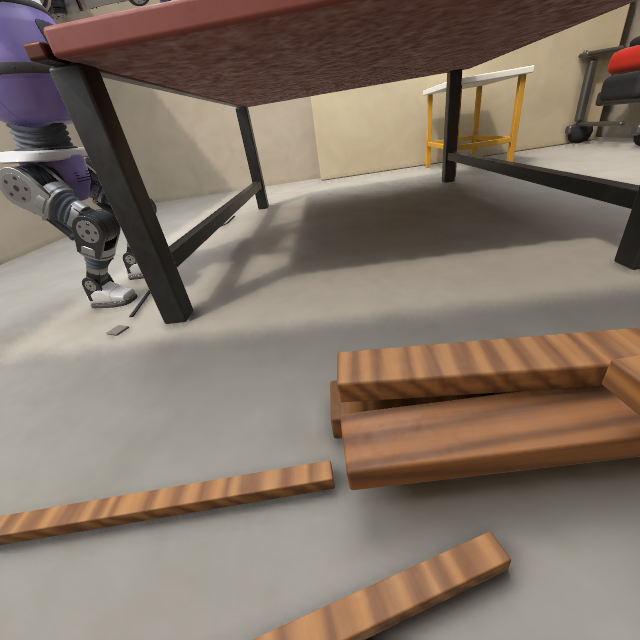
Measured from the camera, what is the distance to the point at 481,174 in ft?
9.506

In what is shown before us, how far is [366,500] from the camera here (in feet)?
1.816

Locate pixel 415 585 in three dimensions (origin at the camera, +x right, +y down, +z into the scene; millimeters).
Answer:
(126, 349, 421)

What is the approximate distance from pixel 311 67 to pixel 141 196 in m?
0.967

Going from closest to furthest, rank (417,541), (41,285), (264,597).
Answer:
(264,597) < (417,541) < (41,285)

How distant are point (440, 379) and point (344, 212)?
2.036 metres

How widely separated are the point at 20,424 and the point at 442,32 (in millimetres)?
1828

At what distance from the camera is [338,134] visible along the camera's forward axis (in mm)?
3704

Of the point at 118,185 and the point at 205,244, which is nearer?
the point at 118,185

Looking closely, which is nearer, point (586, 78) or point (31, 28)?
point (31, 28)

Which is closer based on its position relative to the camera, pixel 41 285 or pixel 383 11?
pixel 383 11

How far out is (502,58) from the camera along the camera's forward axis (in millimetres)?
3329

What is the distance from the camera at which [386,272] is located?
135.6 centimetres

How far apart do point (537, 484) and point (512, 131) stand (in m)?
3.210

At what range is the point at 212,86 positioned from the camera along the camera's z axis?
1466 millimetres

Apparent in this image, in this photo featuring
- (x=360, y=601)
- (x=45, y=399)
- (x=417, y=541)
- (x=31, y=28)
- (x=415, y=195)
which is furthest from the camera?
(x=415, y=195)

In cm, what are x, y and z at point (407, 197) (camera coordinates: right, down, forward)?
(68.9, -96.5, 251.9)

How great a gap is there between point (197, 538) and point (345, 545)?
250mm

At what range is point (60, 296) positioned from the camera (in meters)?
1.673

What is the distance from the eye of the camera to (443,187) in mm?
2650

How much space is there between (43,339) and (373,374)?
1.374 metres

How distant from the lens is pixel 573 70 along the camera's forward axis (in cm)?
337.1

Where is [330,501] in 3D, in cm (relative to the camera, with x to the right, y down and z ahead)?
(1.8, 31.8, 56.1)
